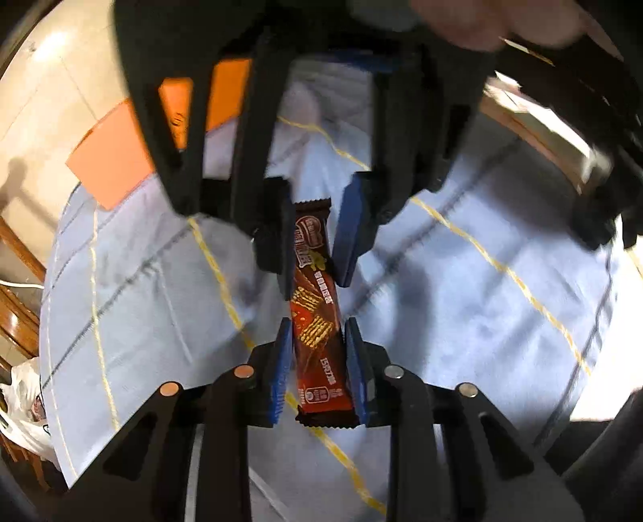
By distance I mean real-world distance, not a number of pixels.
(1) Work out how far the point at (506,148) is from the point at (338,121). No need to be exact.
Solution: 20 cm
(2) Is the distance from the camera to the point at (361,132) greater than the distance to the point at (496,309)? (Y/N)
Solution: Y
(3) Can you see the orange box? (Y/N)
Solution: Y
